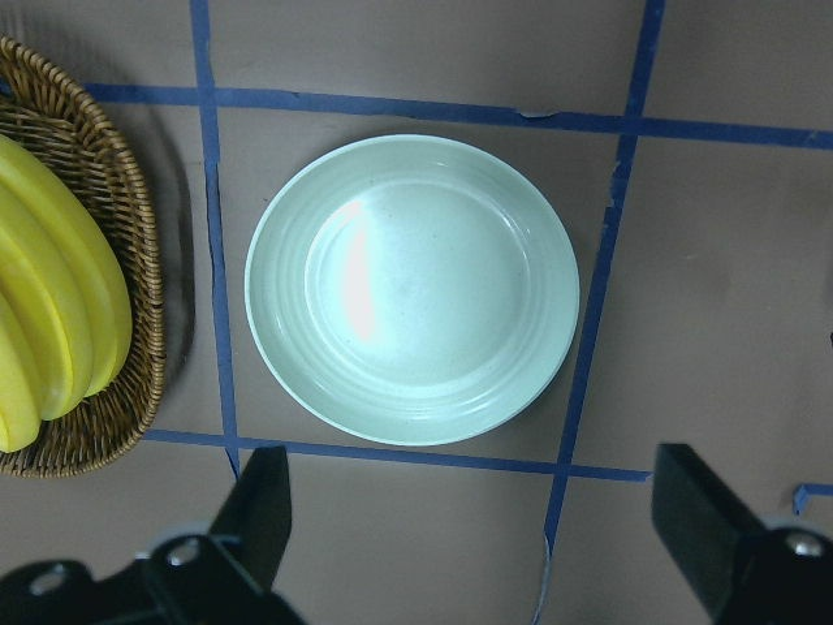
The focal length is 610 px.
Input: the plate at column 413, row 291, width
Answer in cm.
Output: It measures about 19.6 cm.
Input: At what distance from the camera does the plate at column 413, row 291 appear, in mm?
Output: Approximately 376 mm.
